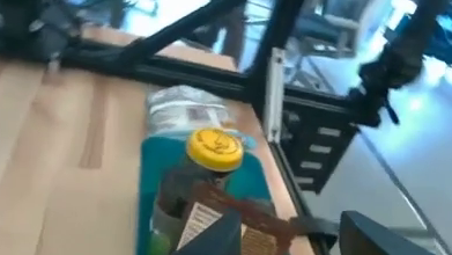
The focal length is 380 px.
wrist cam up-down from the gripper's centerline to the brown taco seasoning packet (cm; use signs: + is up) ... -8.0
gripper tip distance to the yellow lid (cm) ... 21.8
the brown taco seasoning packet horizontal offset from tool tip (cm; positive means right) ... -0.6
